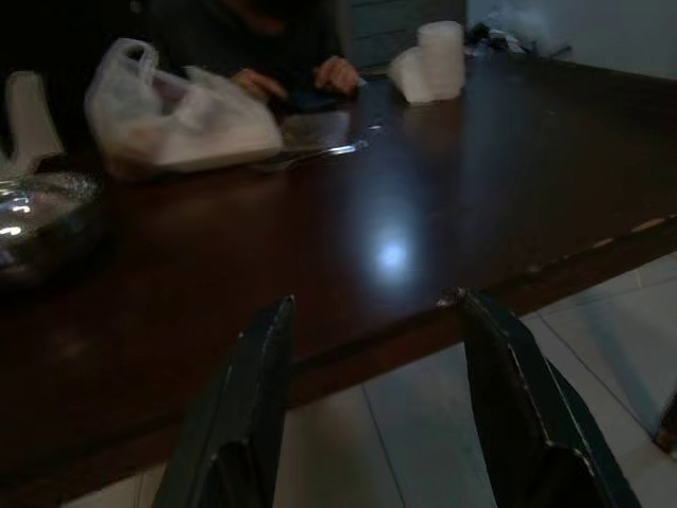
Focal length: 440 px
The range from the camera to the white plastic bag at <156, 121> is 58cm.
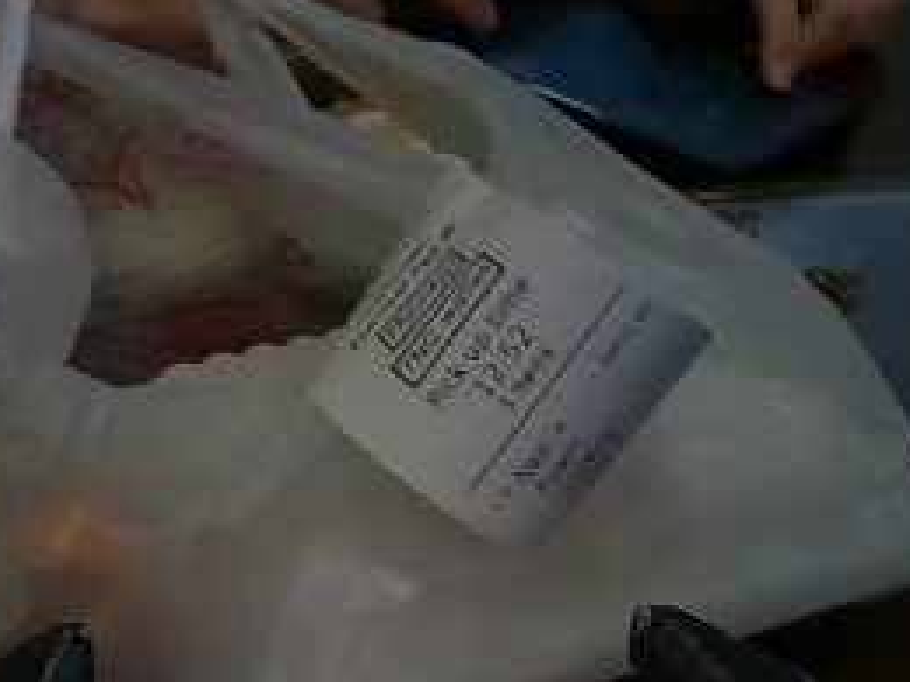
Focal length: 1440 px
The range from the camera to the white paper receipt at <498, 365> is 25cm.
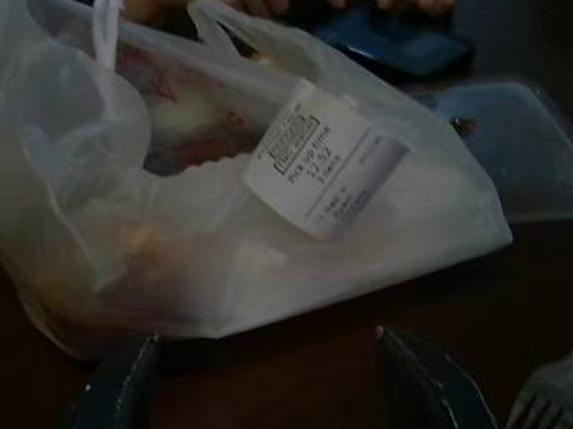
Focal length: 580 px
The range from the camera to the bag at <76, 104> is 28cm.
